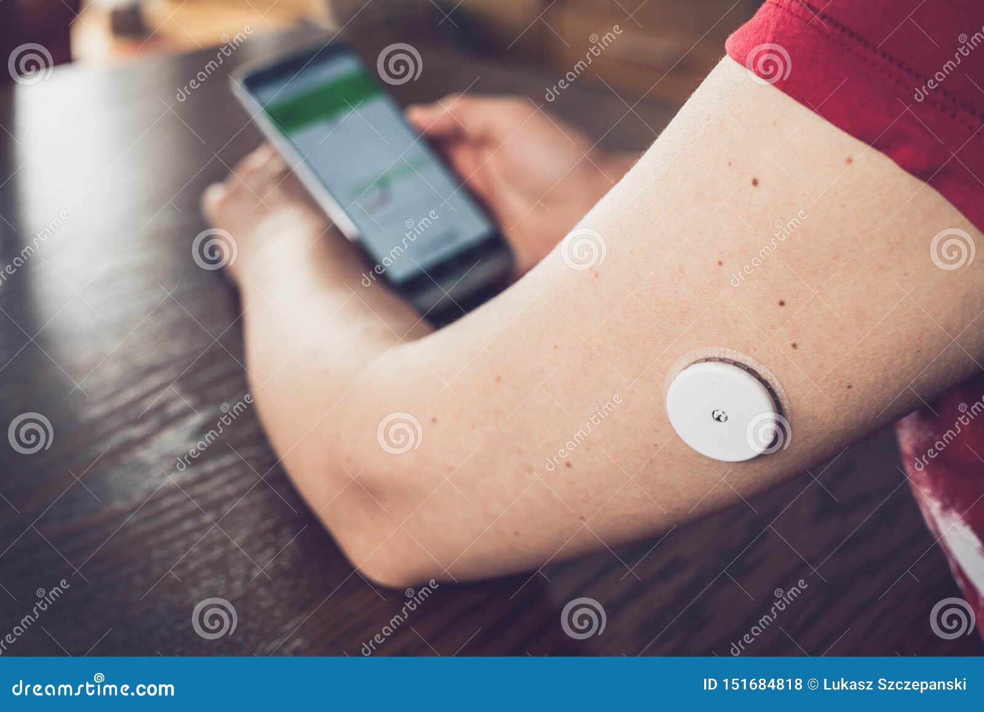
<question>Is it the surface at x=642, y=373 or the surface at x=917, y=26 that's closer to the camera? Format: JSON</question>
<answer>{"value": "surface at x=917, y=26"}</answer>
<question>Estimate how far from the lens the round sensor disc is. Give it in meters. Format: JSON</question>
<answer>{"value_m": 0.356}</answer>
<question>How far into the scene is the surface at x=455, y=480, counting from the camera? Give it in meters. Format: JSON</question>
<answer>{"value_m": 0.404}</answer>
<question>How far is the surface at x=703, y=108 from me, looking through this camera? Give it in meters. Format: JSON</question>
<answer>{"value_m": 0.338}</answer>
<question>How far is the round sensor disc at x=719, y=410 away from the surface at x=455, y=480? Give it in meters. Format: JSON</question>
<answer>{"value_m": 0.096}</answer>
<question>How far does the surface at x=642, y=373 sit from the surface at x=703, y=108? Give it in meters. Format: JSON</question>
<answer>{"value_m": 0.079}</answer>
